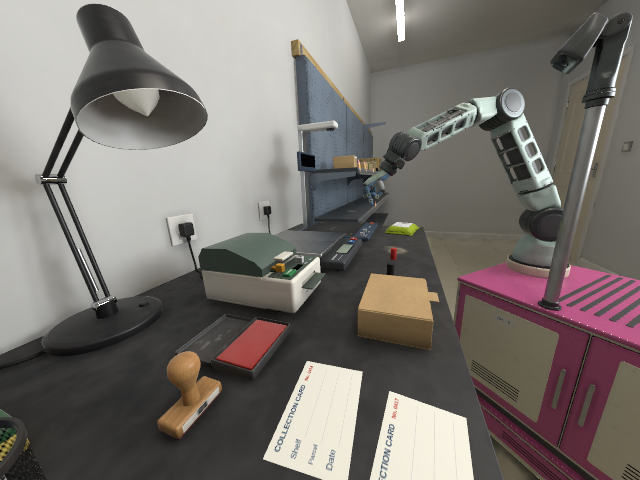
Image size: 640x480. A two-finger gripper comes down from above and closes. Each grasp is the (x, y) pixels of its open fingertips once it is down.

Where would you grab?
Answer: [[158, 393], [211, 368]]

